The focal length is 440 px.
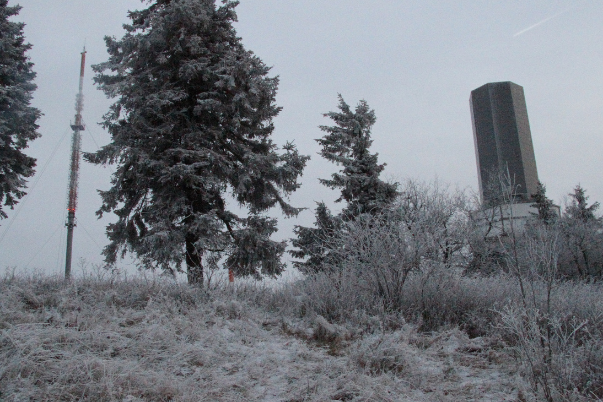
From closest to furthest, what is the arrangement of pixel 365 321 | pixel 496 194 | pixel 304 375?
1. pixel 304 375
2. pixel 365 321
3. pixel 496 194

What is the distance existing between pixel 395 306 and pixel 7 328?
245 inches

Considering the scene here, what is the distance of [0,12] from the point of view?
51.8 feet

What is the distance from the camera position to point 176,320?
626 centimetres

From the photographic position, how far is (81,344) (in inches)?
198

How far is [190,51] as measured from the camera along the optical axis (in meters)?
13.1

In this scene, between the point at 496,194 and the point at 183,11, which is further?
the point at 496,194

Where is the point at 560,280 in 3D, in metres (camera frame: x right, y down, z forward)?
(7.15, 2.19, 12.17)

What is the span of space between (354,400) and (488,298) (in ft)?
16.3

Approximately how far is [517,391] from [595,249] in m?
25.1

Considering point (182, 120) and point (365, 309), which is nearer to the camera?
point (365, 309)

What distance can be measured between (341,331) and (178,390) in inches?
122

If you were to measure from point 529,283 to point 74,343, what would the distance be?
617 centimetres

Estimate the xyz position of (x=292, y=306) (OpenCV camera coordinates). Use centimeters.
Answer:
(-17, 203, 833)

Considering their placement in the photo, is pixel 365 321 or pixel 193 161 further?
pixel 193 161

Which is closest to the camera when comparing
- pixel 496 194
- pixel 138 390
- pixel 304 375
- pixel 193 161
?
pixel 138 390

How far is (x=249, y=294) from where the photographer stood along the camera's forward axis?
8987mm

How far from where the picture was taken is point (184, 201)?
11.9 m

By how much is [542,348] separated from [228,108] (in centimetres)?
1024

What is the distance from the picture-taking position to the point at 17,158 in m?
15.2

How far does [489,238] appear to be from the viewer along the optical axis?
63.7 feet

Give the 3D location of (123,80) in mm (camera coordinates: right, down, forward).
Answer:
(-5296, -3595, 12883)

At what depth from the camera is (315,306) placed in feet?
27.1
